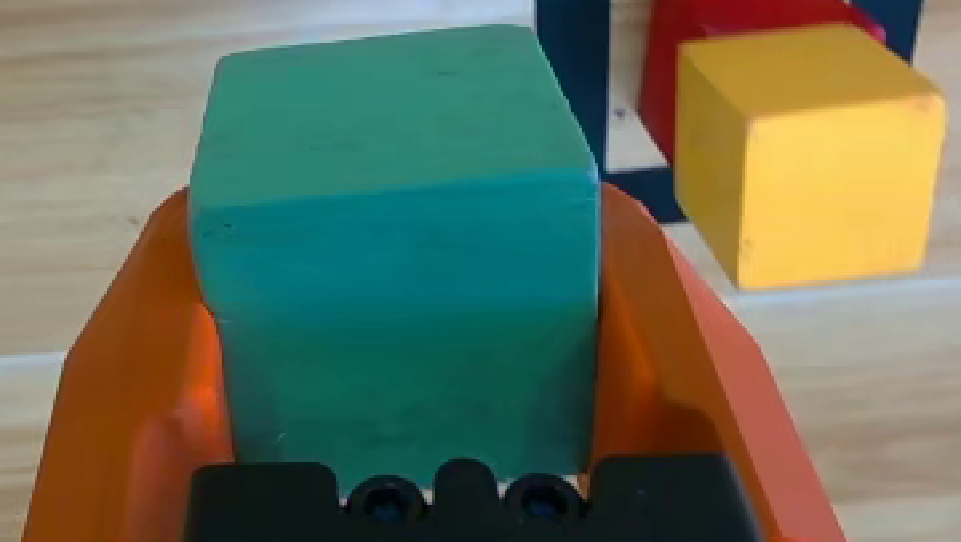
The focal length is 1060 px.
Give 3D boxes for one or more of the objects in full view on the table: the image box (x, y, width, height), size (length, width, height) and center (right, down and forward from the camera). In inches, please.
yellow cube: [675, 24, 273, 264]; [1.6, 1.6, 3.2]; [2.5, -1.5, 9.8] in

